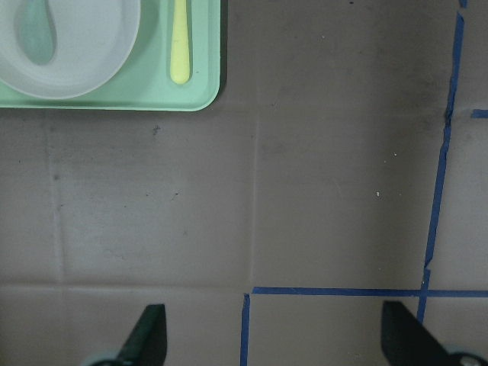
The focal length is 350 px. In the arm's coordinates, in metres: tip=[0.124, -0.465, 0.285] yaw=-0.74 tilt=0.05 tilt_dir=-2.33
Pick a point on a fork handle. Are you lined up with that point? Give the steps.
Fork handle: at (181, 38)
Spot straight below the gripper: (256, 197)
Offset right in the image ≈ -0.083 m
Offset up in the image ≈ 0.189 m
Image right, in the arm's axes = (cos(yaw), sin(yaw)) = (cos(-0.74), sin(-0.74)) = (0.738, -0.674)
Image up, in the arm's axes = (-sin(yaw), cos(yaw)) = (0.674, 0.738)
Move = offset right × image right + offset up × image up = -0.083 × (0.738, -0.674) + 0.189 × (0.674, 0.738) = (0.066, 0.195) m
New position = tip + move = (0.124, -0.465) + (0.066, 0.195) = (0.190, -0.270) m
Distance to move = √(0.066² + 0.195²) = 0.206 m
Lined up (within 0.02 m)? 0.206 ≥ 0.02, so no
